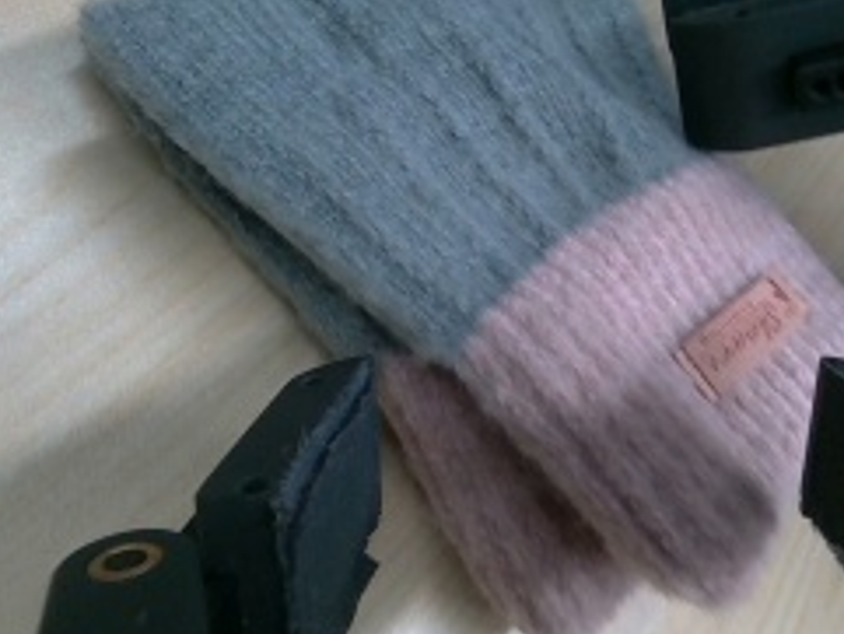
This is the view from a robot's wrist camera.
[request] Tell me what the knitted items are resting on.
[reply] The knitted items are lying on a pale, wood-grained surface.
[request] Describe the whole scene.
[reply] Two knitted items, apparently a pair, lie overlapping on a light wood-look surface, each with a blue-grey section and a pink section. The upper one has a small pinkish-tan tag on its pink part. Black gripper parts show at the lower left and right edges, and another black object is at the top right.
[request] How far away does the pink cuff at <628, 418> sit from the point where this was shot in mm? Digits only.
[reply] 119
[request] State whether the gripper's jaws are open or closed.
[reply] The gripper's jaws are open, with a wide gap between them.
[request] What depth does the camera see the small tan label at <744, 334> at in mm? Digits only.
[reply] 133
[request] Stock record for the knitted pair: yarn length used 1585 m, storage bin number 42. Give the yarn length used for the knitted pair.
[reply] 1585 m
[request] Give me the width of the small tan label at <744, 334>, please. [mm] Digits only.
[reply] 12
